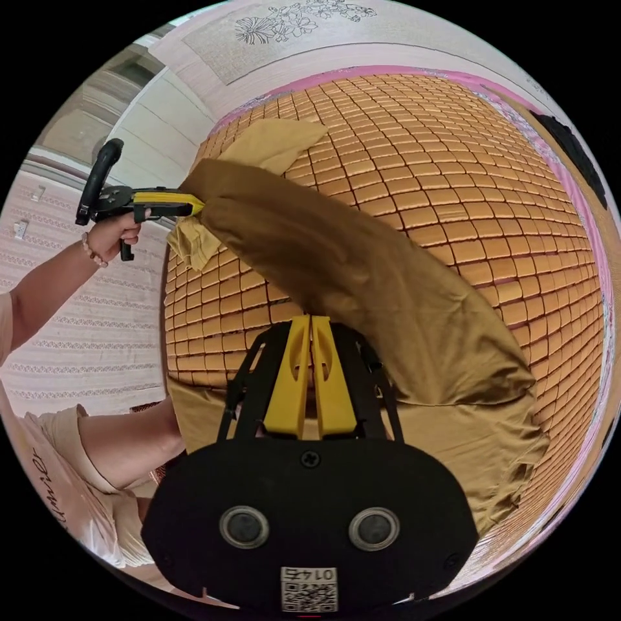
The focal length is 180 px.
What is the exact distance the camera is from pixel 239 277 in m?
0.218

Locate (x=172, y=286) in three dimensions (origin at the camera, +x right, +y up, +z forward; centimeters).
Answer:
(-25.7, 5.4, 27.6)

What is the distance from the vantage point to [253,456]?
43 millimetres

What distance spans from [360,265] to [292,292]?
0.242ft

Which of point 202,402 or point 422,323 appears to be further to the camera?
point 202,402

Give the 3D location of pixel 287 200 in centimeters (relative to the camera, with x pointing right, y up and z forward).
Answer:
(-2.7, 13.4, 18.4)

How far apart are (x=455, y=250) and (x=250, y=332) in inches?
9.51

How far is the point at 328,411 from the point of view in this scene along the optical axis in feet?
0.208

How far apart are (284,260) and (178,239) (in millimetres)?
235

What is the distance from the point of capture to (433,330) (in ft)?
0.468

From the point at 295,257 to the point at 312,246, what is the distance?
0.85 inches

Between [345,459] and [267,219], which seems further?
[267,219]

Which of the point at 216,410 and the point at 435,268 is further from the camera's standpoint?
the point at 216,410

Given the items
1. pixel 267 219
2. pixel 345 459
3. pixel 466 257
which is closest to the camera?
pixel 345 459

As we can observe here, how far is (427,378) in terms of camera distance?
0.464 feet

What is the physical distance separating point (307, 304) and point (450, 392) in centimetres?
16.7

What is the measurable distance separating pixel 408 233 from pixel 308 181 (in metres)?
0.143

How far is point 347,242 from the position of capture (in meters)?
0.167

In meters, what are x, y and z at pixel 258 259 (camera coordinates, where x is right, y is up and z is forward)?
(-0.060, 0.065, 0.198)

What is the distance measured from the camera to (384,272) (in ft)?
0.513

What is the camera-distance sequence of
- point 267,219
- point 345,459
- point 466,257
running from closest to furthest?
point 345,459 → point 466,257 → point 267,219

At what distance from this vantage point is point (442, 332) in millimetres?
140

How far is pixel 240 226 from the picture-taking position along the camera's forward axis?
19.8 cm
